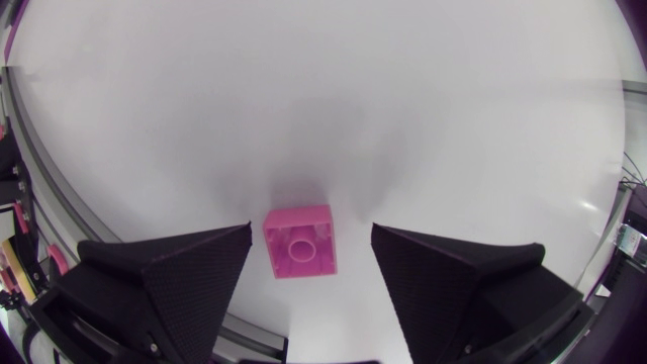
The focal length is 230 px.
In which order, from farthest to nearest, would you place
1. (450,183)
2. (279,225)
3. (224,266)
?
(450,183), (279,225), (224,266)

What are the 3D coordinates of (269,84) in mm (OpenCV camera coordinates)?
(-22, -43, 108)

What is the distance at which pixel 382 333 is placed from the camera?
148 mm

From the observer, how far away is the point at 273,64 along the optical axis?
0.105m

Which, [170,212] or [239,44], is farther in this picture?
[170,212]

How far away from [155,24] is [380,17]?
5.35 inches

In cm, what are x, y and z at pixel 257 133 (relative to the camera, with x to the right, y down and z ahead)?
(-2.9, -1.8, 11.3)

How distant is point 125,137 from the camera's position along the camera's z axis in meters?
0.112

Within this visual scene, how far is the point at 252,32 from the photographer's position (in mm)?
101

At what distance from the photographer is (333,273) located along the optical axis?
0.347 ft

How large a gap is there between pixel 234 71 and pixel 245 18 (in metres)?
0.031

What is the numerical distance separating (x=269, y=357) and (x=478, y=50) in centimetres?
25.0

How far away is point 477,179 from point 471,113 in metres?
0.042

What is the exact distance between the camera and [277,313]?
141mm

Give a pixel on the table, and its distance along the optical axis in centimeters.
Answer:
[324,91], 10.9 centimeters

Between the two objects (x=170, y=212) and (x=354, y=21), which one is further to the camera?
(x=170, y=212)

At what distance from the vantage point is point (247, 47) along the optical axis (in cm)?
10.3

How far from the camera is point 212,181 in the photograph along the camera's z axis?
119 millimetres
